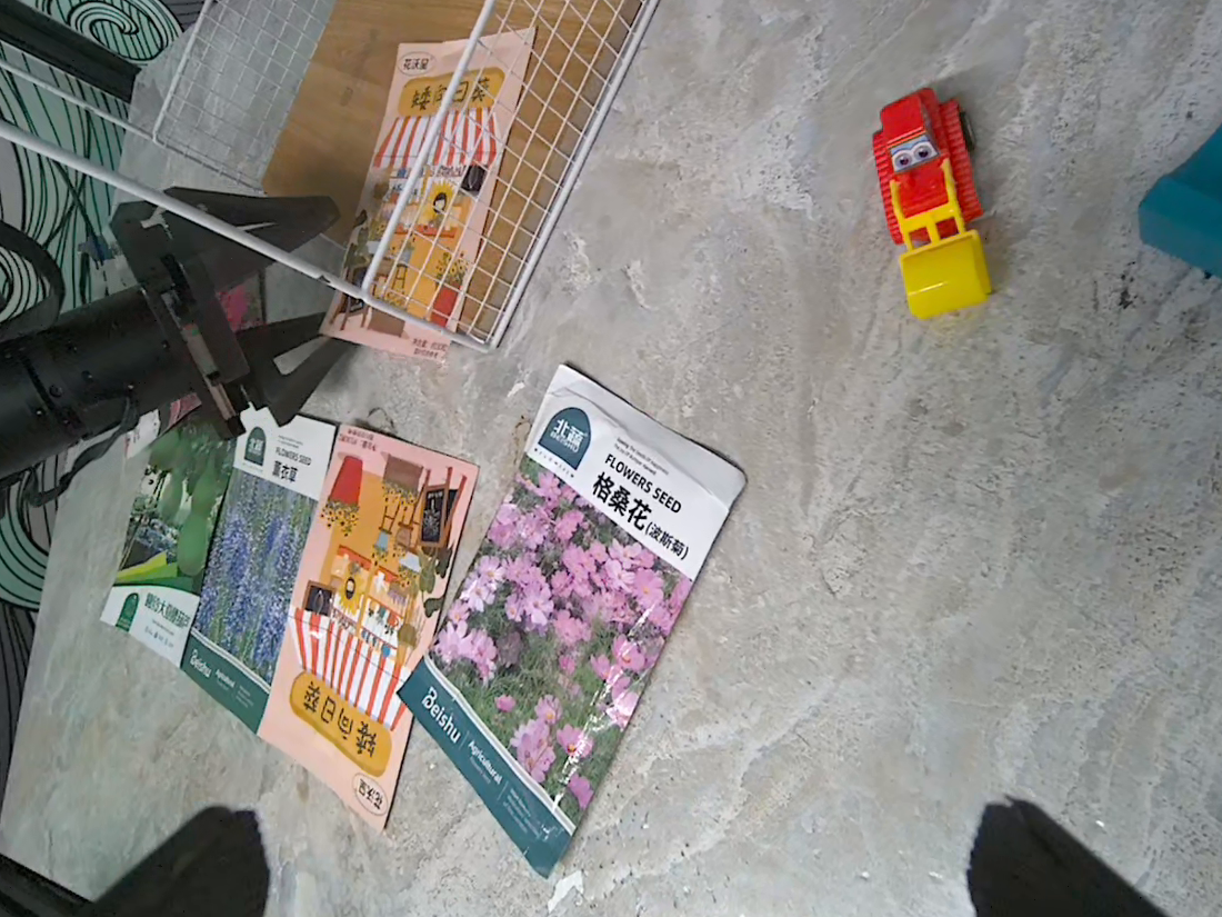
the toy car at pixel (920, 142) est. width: 2.9cm
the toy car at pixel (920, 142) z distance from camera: 24.2cm
